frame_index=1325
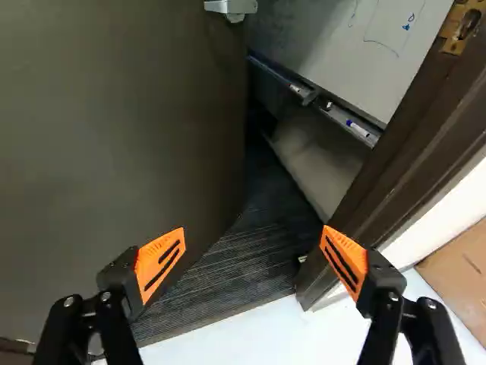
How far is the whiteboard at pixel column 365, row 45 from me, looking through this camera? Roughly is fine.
~26 in.
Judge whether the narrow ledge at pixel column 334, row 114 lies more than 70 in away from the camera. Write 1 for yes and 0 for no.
0
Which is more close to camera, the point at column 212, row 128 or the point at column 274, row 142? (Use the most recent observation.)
The point at column 212, row 128.
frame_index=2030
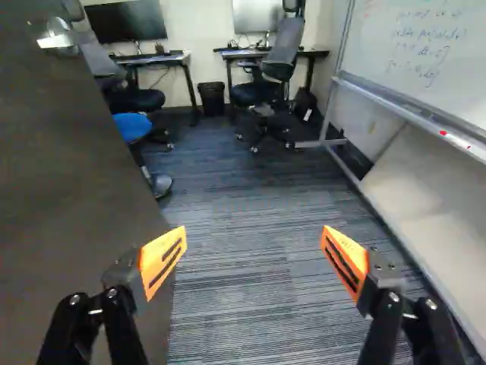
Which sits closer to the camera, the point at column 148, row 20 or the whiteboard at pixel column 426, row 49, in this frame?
The whiteboard at pixel column 426, row 49.
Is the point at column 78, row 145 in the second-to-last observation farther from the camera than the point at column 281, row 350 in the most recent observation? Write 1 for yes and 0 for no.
0
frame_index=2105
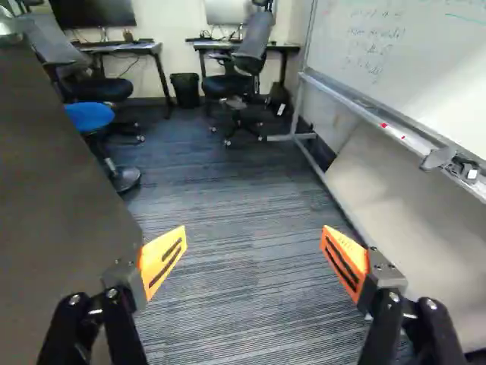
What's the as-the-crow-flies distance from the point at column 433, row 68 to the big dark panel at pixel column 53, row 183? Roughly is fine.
~49 in.
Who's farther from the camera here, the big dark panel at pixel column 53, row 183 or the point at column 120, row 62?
The point at column 120, row 62.
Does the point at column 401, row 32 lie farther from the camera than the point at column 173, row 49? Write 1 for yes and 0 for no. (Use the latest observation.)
0
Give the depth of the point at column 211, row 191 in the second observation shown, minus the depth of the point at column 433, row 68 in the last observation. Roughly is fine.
34 in.
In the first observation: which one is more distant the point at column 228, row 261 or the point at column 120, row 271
The point at column 228, row 261.
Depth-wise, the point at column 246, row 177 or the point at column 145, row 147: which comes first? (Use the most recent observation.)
The point at column 246, row 177.
